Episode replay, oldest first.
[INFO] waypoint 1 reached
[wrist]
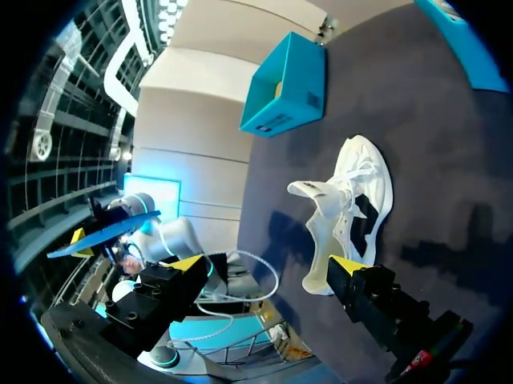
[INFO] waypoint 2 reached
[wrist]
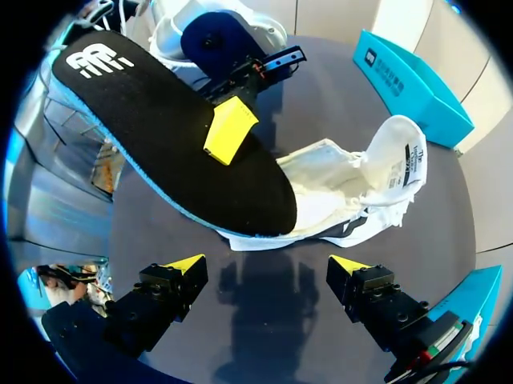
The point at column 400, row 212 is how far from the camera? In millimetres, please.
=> 160 mm
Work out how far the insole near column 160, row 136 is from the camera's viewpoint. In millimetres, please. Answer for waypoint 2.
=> 70 mm
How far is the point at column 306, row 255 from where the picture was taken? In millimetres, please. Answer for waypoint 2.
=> 217 mm
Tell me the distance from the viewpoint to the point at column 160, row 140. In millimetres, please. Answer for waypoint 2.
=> 69 mm
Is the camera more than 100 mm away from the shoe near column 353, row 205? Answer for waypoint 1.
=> Yes
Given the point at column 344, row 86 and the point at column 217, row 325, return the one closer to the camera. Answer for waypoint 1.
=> The point at column 344, row 86
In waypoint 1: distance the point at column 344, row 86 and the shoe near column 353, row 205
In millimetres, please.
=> 334 mm
